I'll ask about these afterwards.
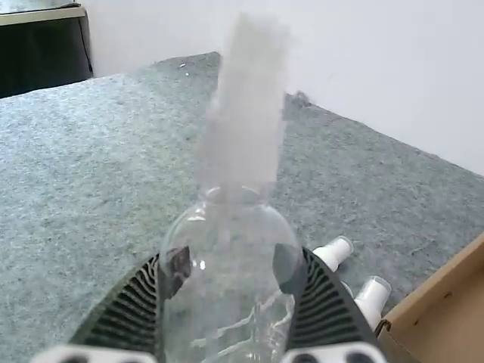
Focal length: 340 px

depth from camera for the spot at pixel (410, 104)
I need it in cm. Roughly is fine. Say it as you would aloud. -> Forty-four centimetres
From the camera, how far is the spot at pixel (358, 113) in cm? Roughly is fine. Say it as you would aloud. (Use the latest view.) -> Fifty-one centimetres
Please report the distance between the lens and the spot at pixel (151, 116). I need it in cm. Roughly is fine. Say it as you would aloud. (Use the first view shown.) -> Forty-two centimetres
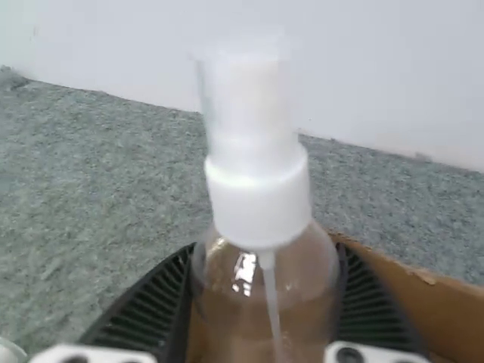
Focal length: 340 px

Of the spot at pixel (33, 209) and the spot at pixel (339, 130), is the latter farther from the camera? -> Yep
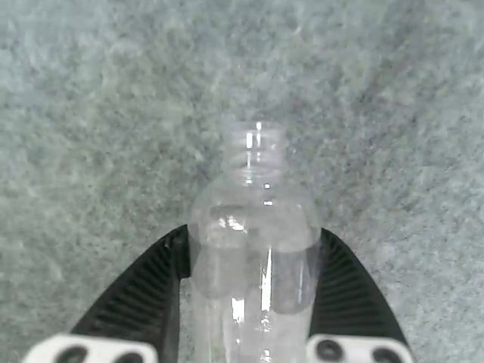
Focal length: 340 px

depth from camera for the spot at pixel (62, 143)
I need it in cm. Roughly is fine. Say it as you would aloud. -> Eleven centimetres
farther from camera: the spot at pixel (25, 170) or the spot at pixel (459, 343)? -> The spot at pixel (459, 343)
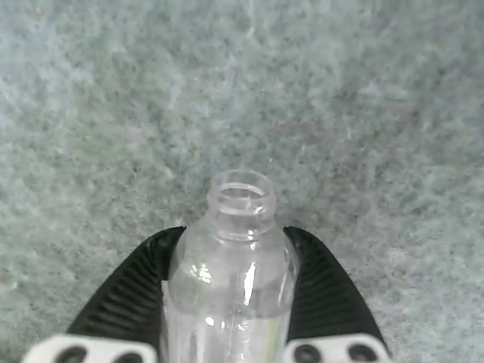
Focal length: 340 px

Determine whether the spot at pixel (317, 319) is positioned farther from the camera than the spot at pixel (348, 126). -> Nope
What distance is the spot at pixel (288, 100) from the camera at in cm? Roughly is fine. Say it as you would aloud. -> Eleven centimetres
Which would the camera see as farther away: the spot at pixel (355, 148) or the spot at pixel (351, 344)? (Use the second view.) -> The spot at pixel (355, 148)
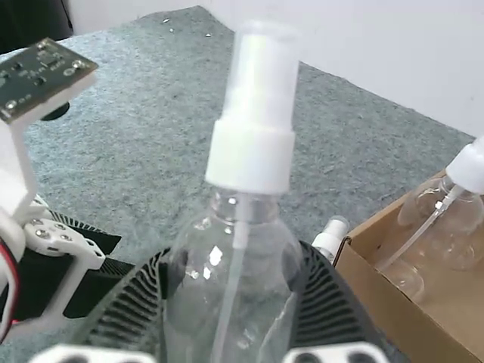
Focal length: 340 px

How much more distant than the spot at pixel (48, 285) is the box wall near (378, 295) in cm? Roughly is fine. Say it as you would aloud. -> Ten centimetres
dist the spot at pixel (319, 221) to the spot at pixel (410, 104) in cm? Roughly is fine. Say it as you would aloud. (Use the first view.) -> Twenty-four centimetres
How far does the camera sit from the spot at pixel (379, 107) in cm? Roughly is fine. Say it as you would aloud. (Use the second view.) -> Thirty-three centimetres
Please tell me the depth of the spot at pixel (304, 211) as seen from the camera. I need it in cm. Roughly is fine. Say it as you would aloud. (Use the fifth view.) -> Thirty-seven centimetres
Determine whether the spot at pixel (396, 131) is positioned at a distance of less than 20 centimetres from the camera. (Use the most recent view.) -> Nope
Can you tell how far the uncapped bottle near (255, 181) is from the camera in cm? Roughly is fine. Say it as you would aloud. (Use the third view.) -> Twelve centimetres
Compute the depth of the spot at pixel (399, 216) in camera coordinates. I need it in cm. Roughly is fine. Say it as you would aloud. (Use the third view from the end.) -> Fourteen centimetres
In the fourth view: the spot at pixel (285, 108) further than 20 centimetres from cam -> Nope
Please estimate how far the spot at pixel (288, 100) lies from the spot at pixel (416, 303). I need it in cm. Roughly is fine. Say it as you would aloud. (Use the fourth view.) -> Ten centimetres
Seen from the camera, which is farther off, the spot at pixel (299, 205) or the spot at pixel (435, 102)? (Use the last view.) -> The spot at pixel (435, 102)
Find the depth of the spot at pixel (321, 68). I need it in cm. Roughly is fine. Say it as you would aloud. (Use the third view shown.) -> Twelve centimetres
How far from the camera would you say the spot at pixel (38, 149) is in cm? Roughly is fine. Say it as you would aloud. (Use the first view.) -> Thirty-six centimetres
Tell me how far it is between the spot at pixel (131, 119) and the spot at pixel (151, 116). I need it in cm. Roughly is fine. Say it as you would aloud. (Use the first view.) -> Two centimetres
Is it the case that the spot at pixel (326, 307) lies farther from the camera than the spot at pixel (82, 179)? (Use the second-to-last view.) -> Nope
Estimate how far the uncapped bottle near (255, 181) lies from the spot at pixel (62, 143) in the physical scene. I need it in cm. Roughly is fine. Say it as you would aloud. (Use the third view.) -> Seven centimetres
